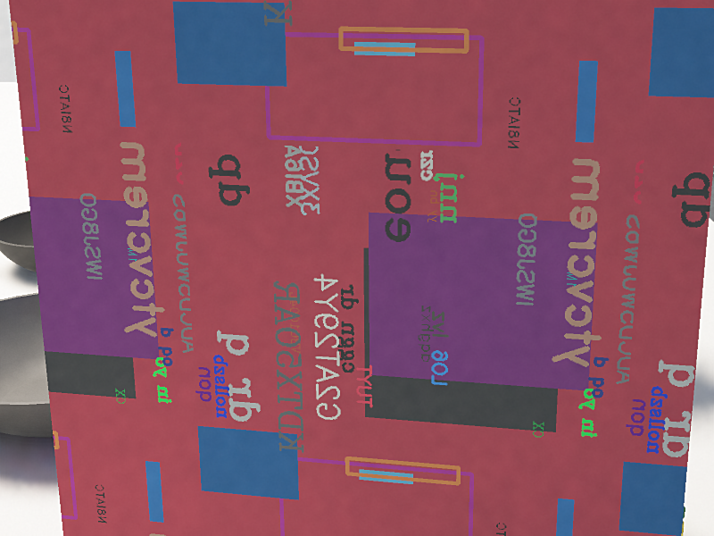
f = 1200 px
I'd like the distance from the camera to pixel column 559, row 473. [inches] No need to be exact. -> 16 inches
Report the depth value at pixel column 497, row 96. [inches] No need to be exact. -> 14 inches
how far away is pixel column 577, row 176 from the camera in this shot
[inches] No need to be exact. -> 14 inches
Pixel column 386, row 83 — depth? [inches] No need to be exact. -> 14 inches
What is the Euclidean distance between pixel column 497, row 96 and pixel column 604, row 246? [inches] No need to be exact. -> 2 inches
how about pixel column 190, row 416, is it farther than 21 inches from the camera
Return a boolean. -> False
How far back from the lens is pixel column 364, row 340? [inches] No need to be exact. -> 15 inches
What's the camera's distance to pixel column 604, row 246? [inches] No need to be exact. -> 14 inches
